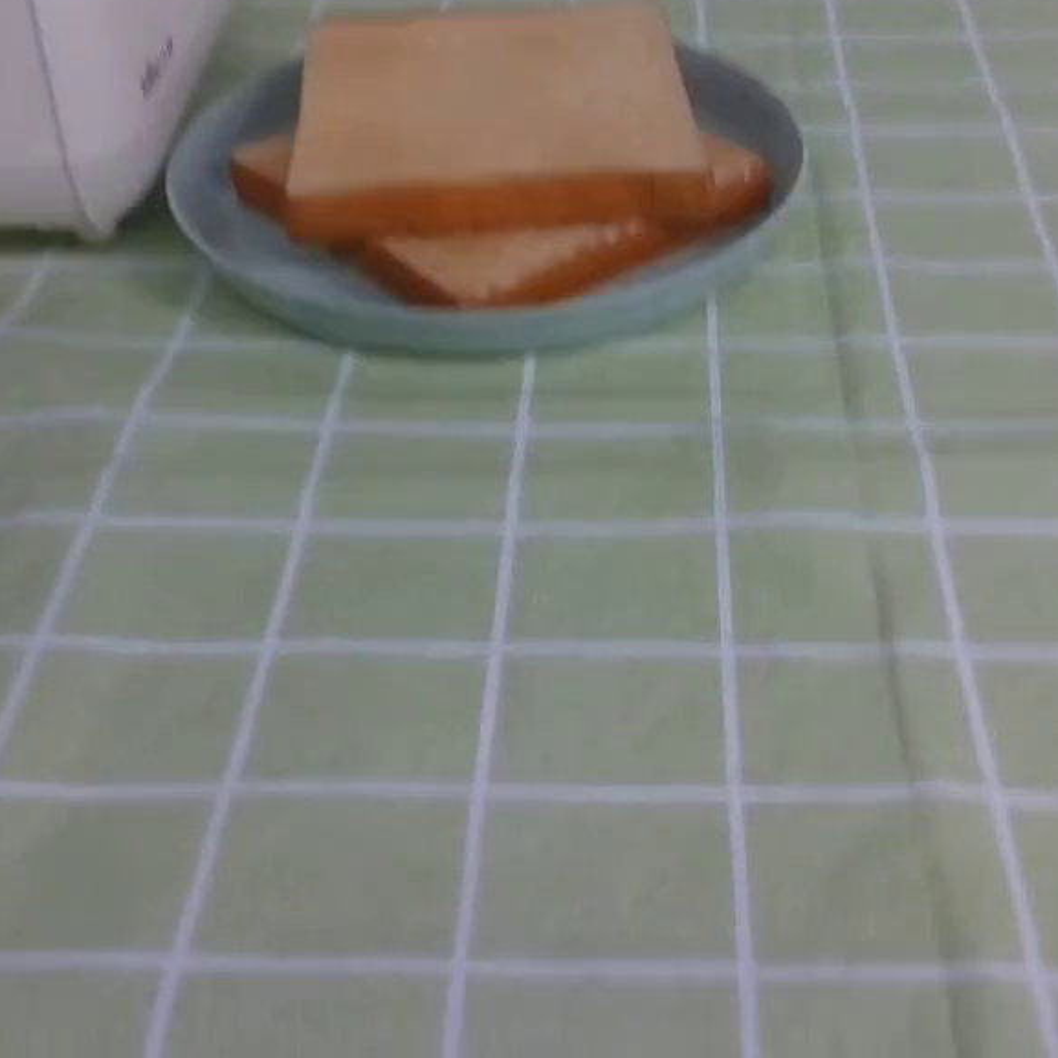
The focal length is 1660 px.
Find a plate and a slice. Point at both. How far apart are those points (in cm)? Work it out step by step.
Plate: at (299, 285), depth ≈ 46.7 cm
Slice: at (488, 120), depth ≈ 48.3 cm
Offset in the image plane ≈ 7.2 cm
Depth offset = 48.3 - 46.7 = 1.6 cm
Total distance = √(offset in the image plane² + depth offset²) = √(7.2² + 1.6²) = 7.4 cm
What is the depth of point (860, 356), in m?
0.434
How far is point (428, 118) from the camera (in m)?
0.484
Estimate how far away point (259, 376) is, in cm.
43.6
